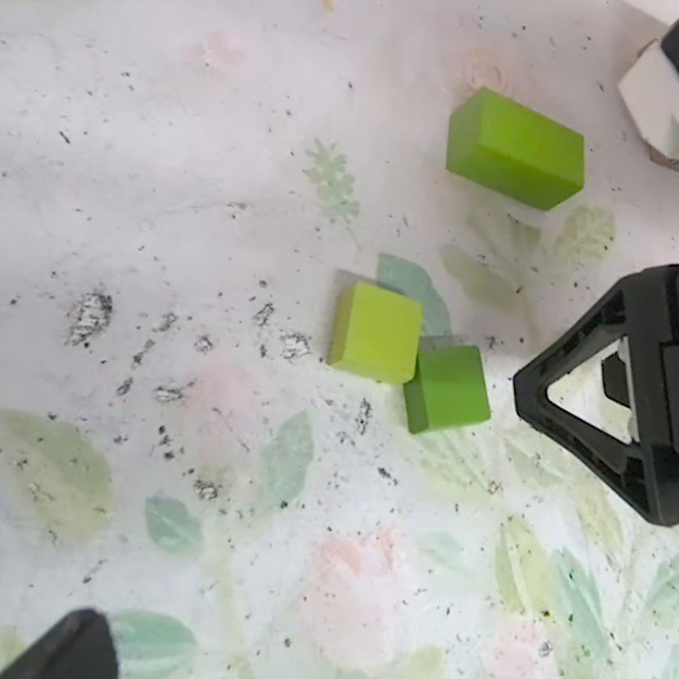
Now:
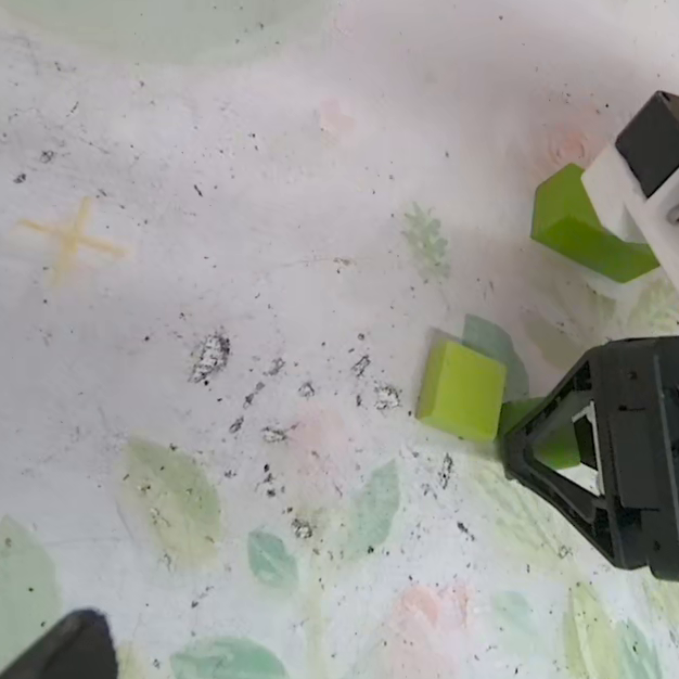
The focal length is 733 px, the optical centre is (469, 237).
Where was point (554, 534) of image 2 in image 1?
[483, 470]
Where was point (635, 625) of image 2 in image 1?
[570, 552]
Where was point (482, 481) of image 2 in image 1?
[402, 423]
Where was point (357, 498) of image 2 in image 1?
[266, 452]
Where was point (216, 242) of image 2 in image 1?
[89, 192]
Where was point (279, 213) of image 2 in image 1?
[161, 157]
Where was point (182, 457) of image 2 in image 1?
[63, 426]
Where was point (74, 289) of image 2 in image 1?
out of view
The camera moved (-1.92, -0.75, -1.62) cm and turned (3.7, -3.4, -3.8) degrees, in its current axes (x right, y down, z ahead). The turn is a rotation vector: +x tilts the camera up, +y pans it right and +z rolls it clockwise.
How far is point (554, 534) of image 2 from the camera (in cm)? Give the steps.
In image 1: (483, 470)
Lens distortion: small, but non-square pixels can throw off triangulation
Depth by eye ≈ 31.1 cm
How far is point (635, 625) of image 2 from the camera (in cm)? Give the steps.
In image 1: (570, 552)
Lens distortion: small, but non-square pixels can throw off triangulation
Depth by eye ≈ 31.7 cm
